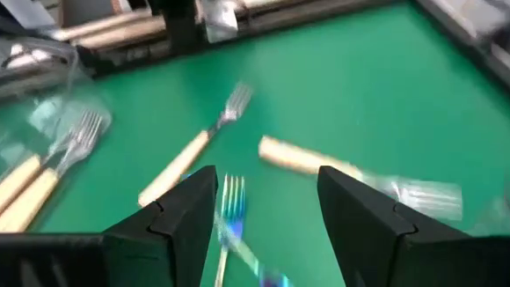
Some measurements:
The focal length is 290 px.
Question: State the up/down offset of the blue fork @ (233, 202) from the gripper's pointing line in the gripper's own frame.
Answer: 5.1 inches down

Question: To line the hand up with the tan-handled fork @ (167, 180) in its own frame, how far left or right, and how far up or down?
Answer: 3.6 inches left, 4.6 inches down

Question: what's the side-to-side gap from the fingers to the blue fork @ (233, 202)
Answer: 0.6 inches left

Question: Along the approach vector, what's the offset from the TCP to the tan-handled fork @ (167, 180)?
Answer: 7.7 inches

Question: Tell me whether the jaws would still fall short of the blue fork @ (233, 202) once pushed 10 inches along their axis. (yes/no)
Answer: No

